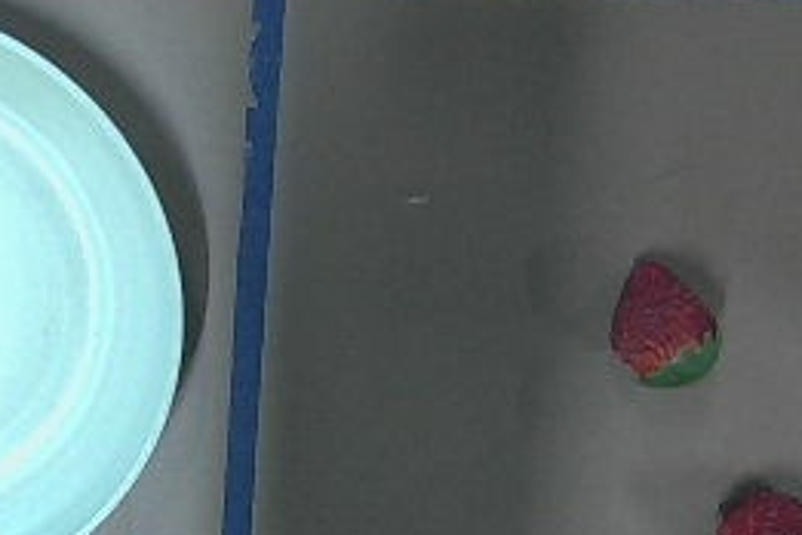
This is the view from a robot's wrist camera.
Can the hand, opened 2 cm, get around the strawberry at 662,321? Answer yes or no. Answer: no
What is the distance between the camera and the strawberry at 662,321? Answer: I'd say 44.1 cm.
